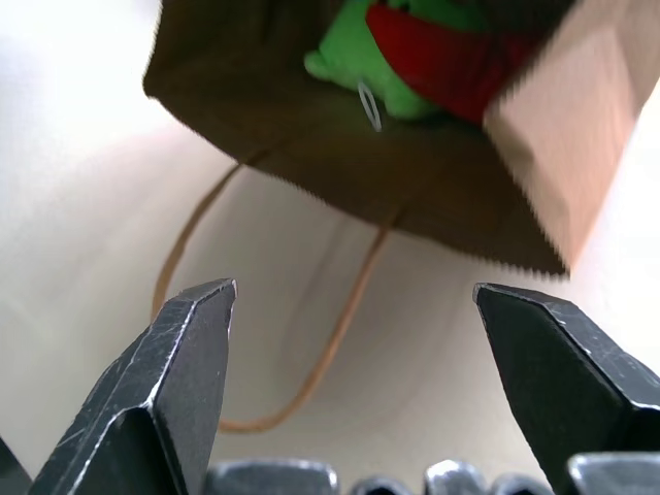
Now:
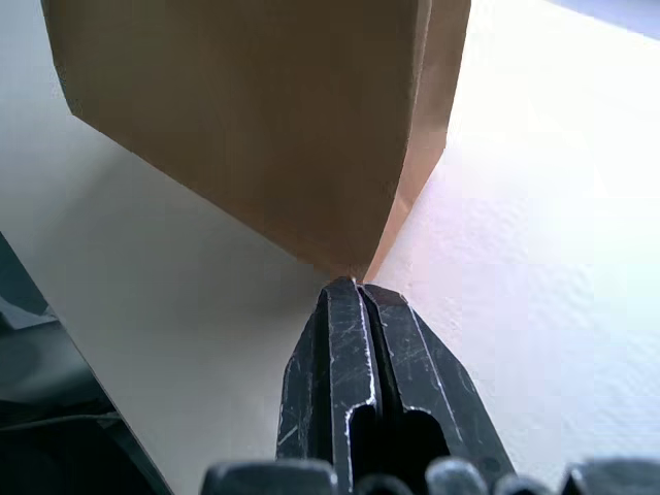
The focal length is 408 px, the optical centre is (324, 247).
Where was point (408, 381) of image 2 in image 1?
on the gripper
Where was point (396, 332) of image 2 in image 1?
on the gripper
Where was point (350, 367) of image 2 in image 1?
on the gripper
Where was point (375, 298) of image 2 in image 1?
on the gripper
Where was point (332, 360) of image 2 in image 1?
on the gripper
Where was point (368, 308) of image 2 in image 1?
on the gripper
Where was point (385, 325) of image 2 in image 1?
on the gripper
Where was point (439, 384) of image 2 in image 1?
on the gripper
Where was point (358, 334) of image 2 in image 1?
on the gripper
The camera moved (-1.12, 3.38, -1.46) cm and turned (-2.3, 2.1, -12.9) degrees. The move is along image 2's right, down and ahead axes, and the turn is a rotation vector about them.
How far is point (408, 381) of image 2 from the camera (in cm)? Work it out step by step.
Same point in image 1: it moves with the camera, so can't triangulate
Depth by eye ≈ 6.2 cm
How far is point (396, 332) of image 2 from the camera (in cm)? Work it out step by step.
Same point in image 1: it moves with the camera, so can't triangulate
Depth by eye ≈ 7.1 cm
